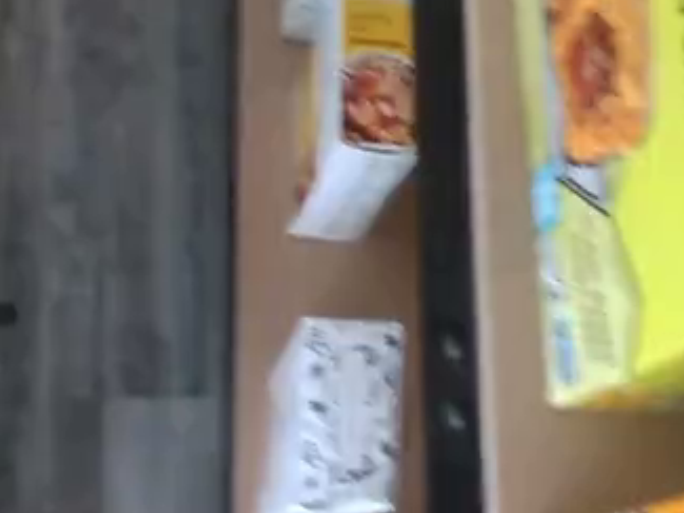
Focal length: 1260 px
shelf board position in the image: (497, 385)
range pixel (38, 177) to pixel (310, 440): 42 cm.
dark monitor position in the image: Can't see any dark monitor.
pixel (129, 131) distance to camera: 111 cm.
